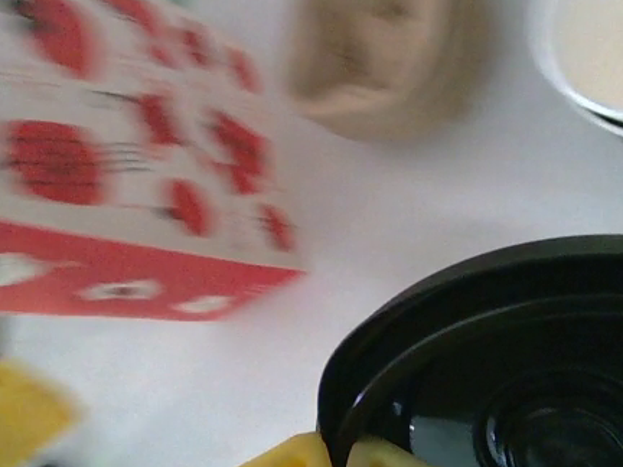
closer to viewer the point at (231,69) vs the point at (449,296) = point at (449,296)
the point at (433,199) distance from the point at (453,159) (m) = 0.028
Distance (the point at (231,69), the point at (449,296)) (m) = 0.418
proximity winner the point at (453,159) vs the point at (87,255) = point at (87,255)
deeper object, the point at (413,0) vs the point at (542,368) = point at (413,0)
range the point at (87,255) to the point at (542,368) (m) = 0.259
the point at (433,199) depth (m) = 0.364
